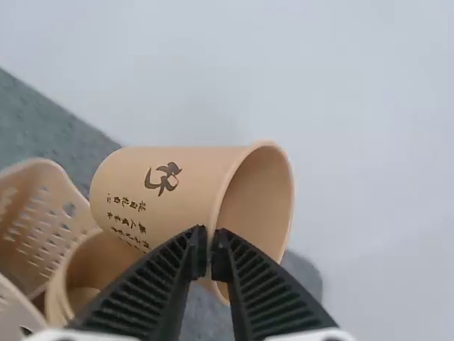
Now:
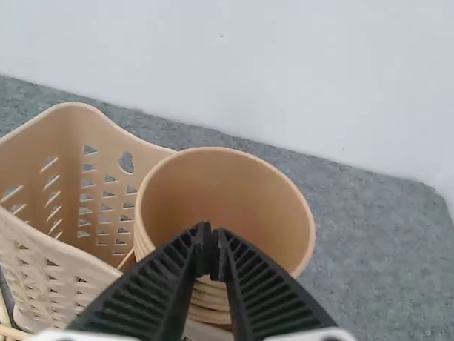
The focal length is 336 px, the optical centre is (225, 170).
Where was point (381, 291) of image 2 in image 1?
out of view
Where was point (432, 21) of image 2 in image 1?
[314, 172]
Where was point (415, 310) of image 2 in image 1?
out of view
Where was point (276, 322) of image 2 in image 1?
on the gripper
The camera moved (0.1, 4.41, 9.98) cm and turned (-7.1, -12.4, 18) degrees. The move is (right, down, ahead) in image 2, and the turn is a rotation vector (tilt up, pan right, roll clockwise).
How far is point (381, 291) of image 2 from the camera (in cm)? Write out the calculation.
In image 1: out of view, so can't triangulate
Depth ≈ 33.5 cm
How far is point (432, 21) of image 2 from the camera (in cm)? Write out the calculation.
In image 1: (314, 172)
Lens distortion: small
Corrected for the turn = (314, 172) rotated by (7.1, 12.4, -18) degrees = (387, 86)
Disparity in y = 86 - 21 = 65 px
Pixels from centre = 86 - 170 = -84 px
Depth = (focal length * move down - pixels from centre * move ahead) / disparity = (336 * 4.41 - (-84) * 9.98) / 65 = (1481.76 - (-838.32)) / 65 = 2320.08 / 65 = 35.7 cm
